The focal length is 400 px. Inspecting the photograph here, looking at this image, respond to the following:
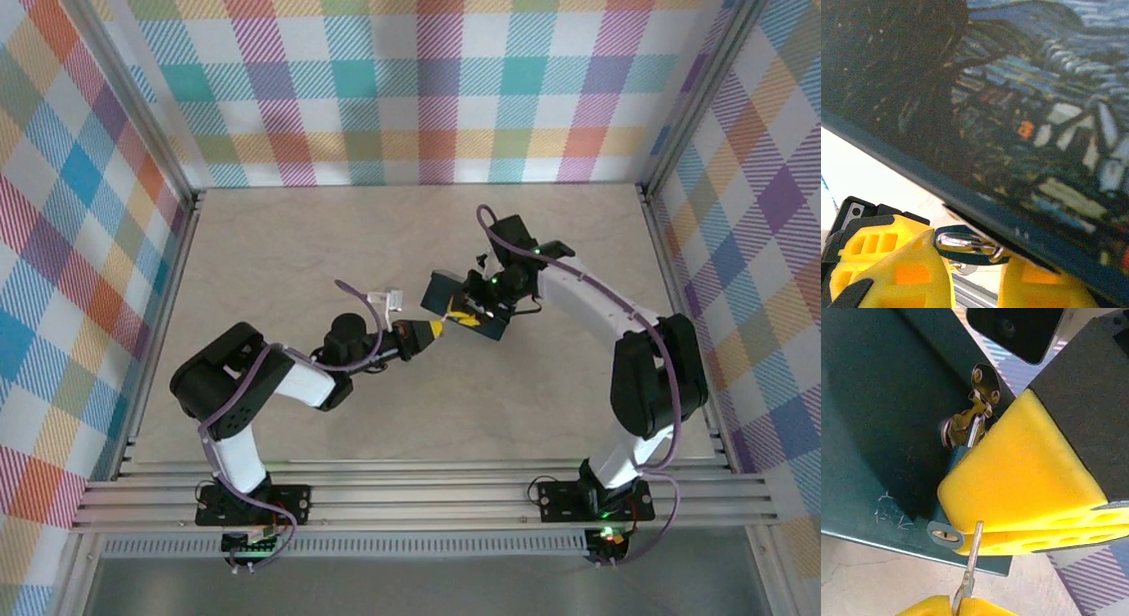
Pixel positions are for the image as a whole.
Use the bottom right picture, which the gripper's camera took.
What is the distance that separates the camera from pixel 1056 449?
9.4 cm

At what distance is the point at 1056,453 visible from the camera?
9.4cm

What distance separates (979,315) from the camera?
0.569 feet

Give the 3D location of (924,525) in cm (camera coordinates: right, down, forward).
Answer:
(-1.5, 1.9, 11.8)

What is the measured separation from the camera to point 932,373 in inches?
4.56

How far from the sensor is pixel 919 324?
107 millimetres

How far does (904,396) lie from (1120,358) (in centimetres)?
5.9

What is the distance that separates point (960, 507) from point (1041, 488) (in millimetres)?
21

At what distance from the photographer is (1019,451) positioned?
9.7 centimetres

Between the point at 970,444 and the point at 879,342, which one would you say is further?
the point at 970,444

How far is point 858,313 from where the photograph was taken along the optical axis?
0.298ft

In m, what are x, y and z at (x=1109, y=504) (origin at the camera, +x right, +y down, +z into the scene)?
(0.030, 0.010, 0.092)

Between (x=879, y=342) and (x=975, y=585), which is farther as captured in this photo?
(x=975, y=585)

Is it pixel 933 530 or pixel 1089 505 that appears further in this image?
pixel 933 530

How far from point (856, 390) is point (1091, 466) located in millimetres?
57

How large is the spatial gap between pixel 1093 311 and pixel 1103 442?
8.1 centimetres

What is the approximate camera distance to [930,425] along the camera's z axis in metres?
0.116
